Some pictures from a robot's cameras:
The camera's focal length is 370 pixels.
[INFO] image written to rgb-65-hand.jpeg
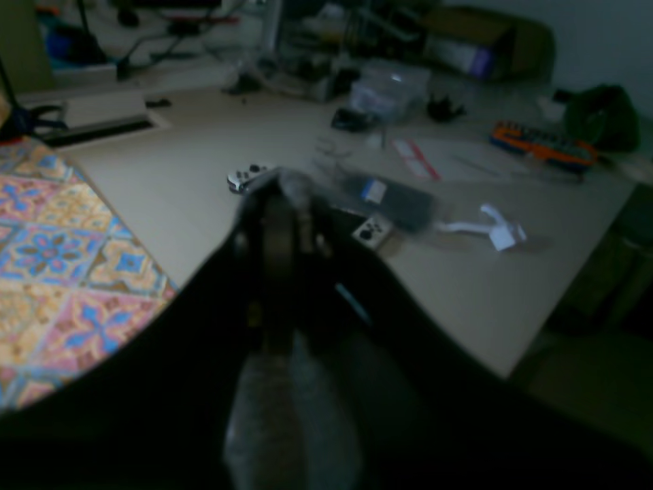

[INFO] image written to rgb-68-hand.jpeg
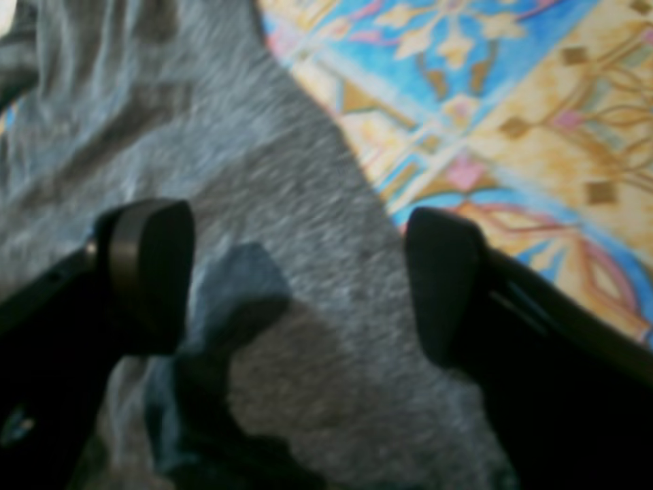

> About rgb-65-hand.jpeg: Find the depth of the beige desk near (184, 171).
56.4 centimeters
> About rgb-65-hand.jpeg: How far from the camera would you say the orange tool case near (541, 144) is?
79.4 centimeters
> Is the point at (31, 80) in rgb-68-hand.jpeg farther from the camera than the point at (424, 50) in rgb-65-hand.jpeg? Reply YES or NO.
NO
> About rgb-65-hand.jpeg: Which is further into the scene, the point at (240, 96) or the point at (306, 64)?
The point at (306, 64)
